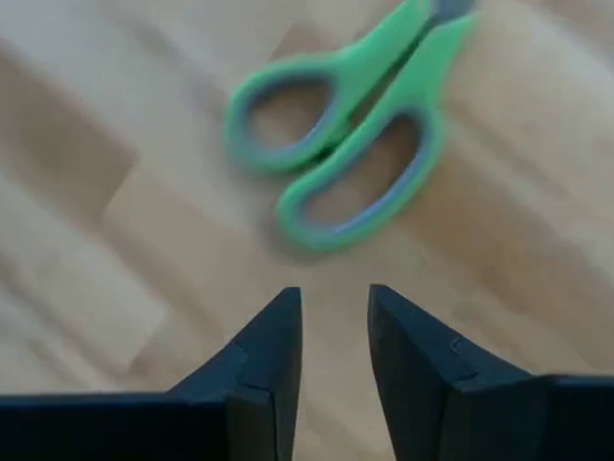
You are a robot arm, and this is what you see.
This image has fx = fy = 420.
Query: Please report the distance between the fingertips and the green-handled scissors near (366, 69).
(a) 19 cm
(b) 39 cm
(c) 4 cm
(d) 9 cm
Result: (d)
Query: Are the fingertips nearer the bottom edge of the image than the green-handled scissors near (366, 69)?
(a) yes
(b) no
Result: (a)
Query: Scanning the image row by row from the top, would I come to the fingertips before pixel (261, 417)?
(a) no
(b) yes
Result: (b)
